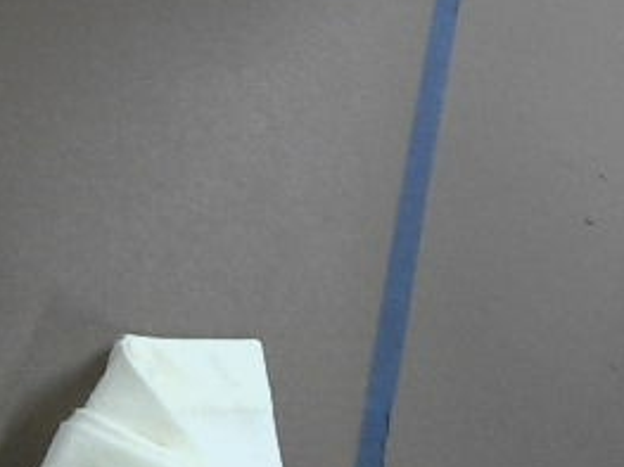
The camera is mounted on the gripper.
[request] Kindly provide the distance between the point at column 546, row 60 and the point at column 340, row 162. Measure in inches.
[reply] 4.3 in.
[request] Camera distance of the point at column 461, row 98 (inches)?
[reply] 14.4 in.
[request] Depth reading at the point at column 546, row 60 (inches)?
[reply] 15.6 in.
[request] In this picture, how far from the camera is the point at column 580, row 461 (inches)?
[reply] 13.8 in.
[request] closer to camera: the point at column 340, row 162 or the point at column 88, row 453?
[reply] The point at column 88, row 453.
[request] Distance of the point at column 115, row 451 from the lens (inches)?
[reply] 10.3 in.
